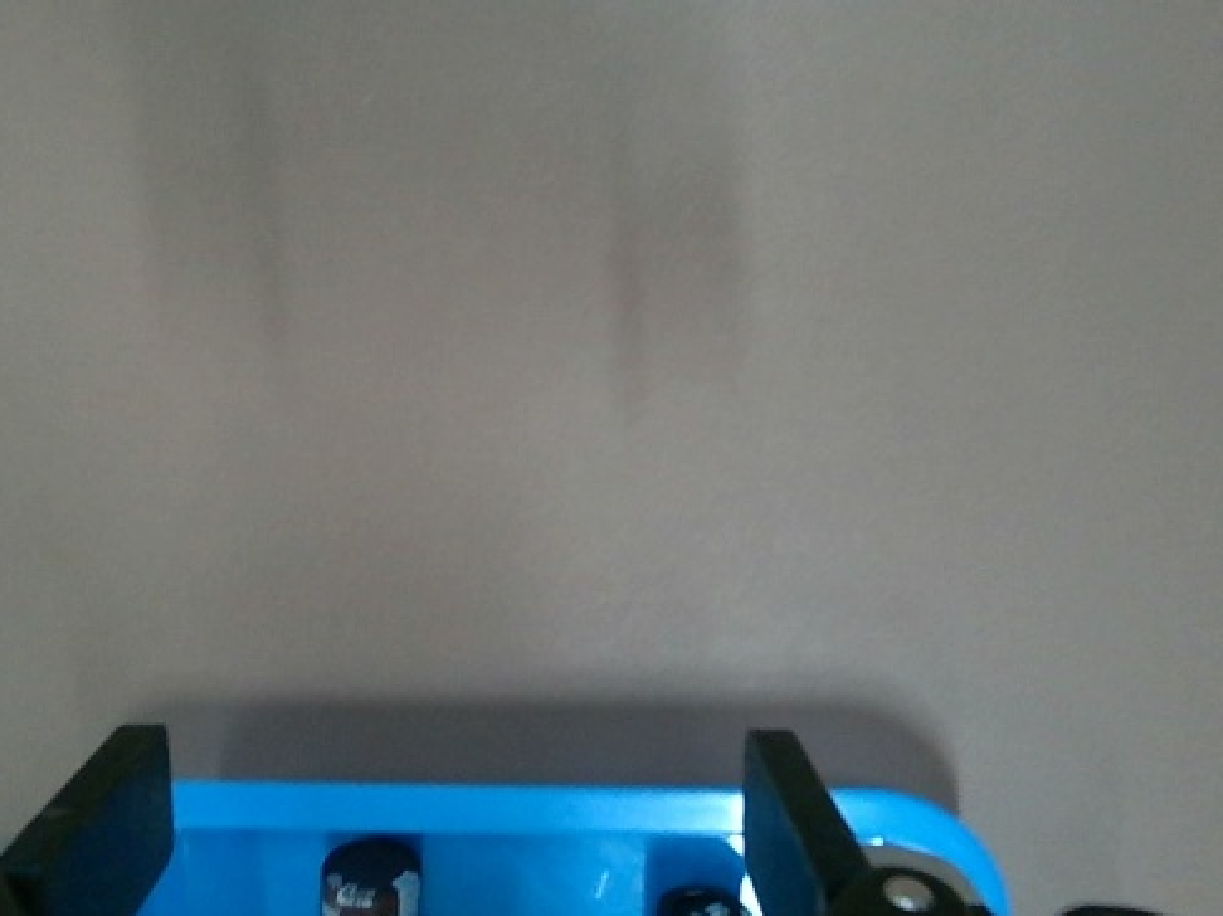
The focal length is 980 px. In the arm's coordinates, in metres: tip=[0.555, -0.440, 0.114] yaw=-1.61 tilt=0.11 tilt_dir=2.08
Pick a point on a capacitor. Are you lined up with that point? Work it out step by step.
Capacitor: at (368, 874)
Spot straight below the gripper: (522, 567)
Gap right in the image ≈ -0.044 m
Gap up in the image ≈ -0.084 m
Image right, in the arm's axes = (cos(yaw), sin(yaw)) = (cos(-1.61), sin(-1.61)) = (-0.039, -0.999)
Image up, in the arm's axes = (-sin(yaw), cos(yaw)) = (0.999, -0.039)
Move = gap right · image right + gap up · image up = -0.044 · (-0.039, -0.999) + (-0.084) · (0.999, -0.039) = (-0.082, 0.047) m
Goal = tip + move = (0.555, -0.440) + (-0.082, 0.047) = (0.473, -0.393) m
Distance to move = √((-0.082)² + 0.047²) = 0.095 m
Lined up (within 0.02 m)? 0.095 ≥ 0.02, so no
